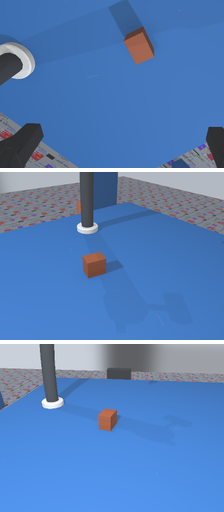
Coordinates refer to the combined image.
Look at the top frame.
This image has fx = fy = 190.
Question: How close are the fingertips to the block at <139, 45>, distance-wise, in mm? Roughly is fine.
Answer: 288

